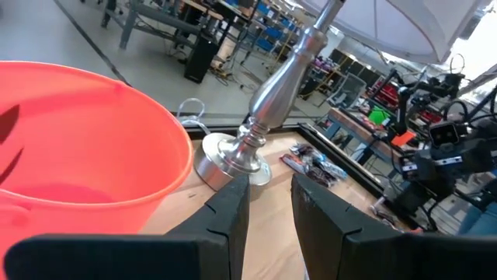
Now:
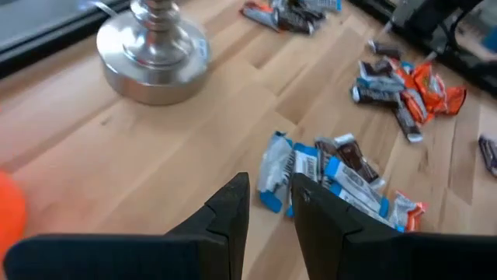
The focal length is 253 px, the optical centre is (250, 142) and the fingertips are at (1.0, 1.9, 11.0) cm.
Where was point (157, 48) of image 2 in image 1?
[242, 155]
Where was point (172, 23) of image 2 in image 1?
[258, 145]
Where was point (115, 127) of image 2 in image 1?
[197, 201]
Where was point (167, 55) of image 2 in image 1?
[245, 162]
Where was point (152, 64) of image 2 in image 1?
[234, 164]
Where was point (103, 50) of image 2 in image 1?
[205, 147]
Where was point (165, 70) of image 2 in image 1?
[242, 171]
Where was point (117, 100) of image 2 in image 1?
[201, 184]
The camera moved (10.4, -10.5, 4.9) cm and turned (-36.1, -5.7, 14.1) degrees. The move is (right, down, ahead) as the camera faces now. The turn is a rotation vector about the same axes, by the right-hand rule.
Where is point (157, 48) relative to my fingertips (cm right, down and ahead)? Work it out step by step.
Match in image 1: (242, 155)
Lens distortion: small
With the camera's turn undone = (242, 155) rotated by (36.1, 5.7, -14.1) degrees = (250, -23)
Disparity in x = 250 - 157 = 93 px
Pixels from centre = 250 - 250 = 0 px
Depth = (focal length * move right - pixels from centre * move ahead) / disparity = (253 * 10.4 - 0 * 4.9) / 93 = (2631.2 - 0) / 93 = 2631.2 / 93 = 28.3 cm
Right of the camera = (x - centre x) * depth / focal length = (157 - 250) * 28.3 / 253 = -10.4 cm
Down from the camera = (y - centre y) * depth / focal length = (48 - 142) * 28.3 / 253 = -10.5 cm
Offset = (right, down, depth) - fingertips = (-10.4, -10.5, 28.3) - (1.0, 1.9, 11.0) = (-11.4, -12.4, 17.3) cm
Between the fingers? no
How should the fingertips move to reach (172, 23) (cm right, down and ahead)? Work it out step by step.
Match in image 1: (258, 145)
Lens distortion: small
With the camera's turn undone = (258, 145) rotated by (36.1, 5.7, -14.1) degrees = (266, -44)
Disparity in x = 266 - 172 = 94 px
Pixels from centre = 266 - 250 = 16 px
Depth = (focal length * move right - pixels from centre * move ahead) / disparity = (253 * 10.4 - 16 * 4.9) / 94 = (2631.2 - 78.4) / 94 = 2552.8 / 94 = 27.2 cm
Right of the camera ≈ -8.5 cm
Down from the camera ≈ -12.8 cm
Offset = (right, down, depth) - fingertips = (-8.5, -12.8, 27.2) - (1.0, 1.9, 11.0) = (-9.5, -14.7, 16.2) cm
Between the fingers? no
